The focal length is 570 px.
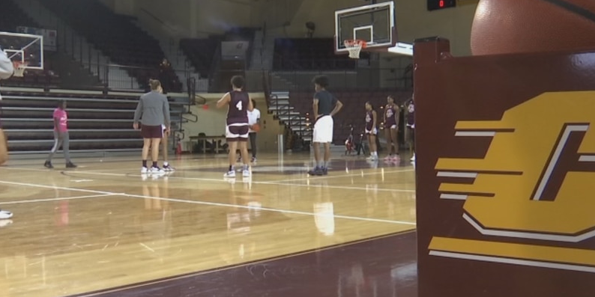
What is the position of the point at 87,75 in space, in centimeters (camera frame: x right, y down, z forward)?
(-673, -235, 1874)

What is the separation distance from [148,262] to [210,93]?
1770 cm

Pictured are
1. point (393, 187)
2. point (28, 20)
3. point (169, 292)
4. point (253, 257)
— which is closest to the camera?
point (169, 292)

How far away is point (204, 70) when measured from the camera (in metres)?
21.5

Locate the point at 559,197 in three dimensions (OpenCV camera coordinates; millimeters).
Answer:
(379, 71, 798)

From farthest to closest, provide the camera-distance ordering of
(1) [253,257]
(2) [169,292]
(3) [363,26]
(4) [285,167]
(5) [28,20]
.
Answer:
1. (5) [28,20]
2. (3) [363,26]
3. (4) [285,167]
4. (1) [253,257]
5. (2) [169,292]

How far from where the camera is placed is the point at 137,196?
227 inches

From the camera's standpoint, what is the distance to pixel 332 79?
2096cm

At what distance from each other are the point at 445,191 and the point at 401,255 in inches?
75.9

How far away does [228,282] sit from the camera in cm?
231

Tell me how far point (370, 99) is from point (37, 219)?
1599 centimetres

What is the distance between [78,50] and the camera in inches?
782

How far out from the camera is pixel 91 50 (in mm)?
19810

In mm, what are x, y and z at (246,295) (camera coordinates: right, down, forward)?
(-182, 537, 2113)

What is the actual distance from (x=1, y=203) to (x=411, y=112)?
8166mm

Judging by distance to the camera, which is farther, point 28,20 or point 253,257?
point 28,20

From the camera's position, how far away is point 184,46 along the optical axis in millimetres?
22342

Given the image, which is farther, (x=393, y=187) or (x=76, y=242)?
(x=393, y=187)

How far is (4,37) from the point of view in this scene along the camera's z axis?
13.9 meters

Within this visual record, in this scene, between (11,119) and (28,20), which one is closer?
(11,119)

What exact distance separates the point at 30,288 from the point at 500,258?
6.80ft

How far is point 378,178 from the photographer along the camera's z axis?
744cm

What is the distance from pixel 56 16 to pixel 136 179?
49.4 feet
